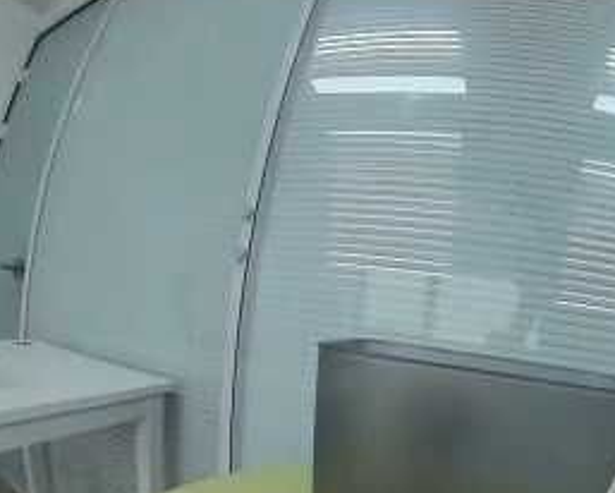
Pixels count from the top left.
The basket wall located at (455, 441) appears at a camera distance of 0.21m.
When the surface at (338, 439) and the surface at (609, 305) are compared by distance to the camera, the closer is the surface at (338, 439).
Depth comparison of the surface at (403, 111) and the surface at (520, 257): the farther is the surface at (403, 111).
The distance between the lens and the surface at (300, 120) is 0.95m.
